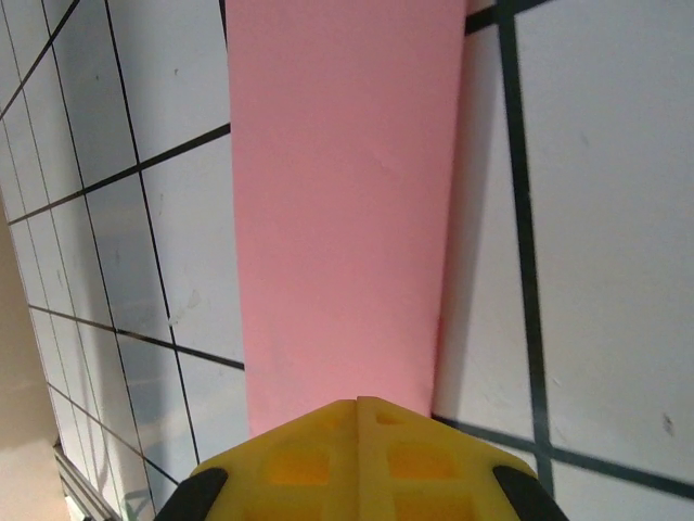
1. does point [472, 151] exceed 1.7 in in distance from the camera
yes
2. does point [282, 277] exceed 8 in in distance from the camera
no
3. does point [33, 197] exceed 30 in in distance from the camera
no
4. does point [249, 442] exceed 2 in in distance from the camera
yes
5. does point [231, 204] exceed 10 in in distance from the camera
no
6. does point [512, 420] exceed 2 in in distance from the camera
yes
